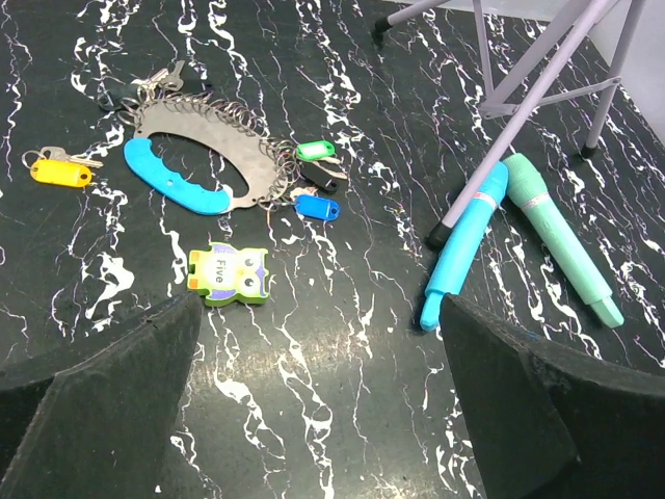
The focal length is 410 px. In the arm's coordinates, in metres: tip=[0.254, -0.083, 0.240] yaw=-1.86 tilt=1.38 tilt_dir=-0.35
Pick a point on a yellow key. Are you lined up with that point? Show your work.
Yellow key: at (65, 174)
Spot straight below the gripper: (242, 396)
Gap right in the image: about -0.179 m
Gap up in the image: about 0.182 m
Image right, in the arm's axes = (cos(yaw), sin(yaw)) = (cos(-1.86), sin(-1.86)) = (-0.285, -0.958)
Image up, in the arm's axes = (-sin(yaw), cos(yaw)) = (0.958, -0.285)
Move = gap right * image right + gap up * image up = -0.179 * (-0.285, -0.958) + 0.182 * (0.958, -0.285) = (0.225, 0.120) m
Goal = tip + move = (0.254, -0.083) + (0.225, 0.120) = (0.479, 0.037) m
Distance to move = sqrt(0.225^2 + 0.120^2) = 0.255 m
Lined up (within 0.02 m)? 0.255 >= 0.02, so no
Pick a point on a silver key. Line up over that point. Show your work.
Silver key: at (52, 153)
Spot straight below the gripper: (242, 396)
Gap right in the image: about -0.197 m
Gap up in the image: about 0.203 m
Image right, in the arm's axes = (cos(yaw), sin(yaw)) = (cos(-1.86), sin(-1.86)) = (-0.285, -0.958)
Image up, in the arm's axes = (-sin(yaw), cos(yaw)) = (0.958, -0.285)
Move = gap right * image right + gap up * image up = -0.197 * (-0.285, -0.958) + 0.203 * (0.958, -0.285) = (0.251, 0.131) m
Goal = tip + move = (0.254, -0.083) + (0.251, 0.131) = (0.505, 0.048) m
Distance to move = sqrt(0.251^2 + 0.131^2) = 0.283 m
Lined up to begin with (within 0.02 m)? 0.283 >= 0.02, so no
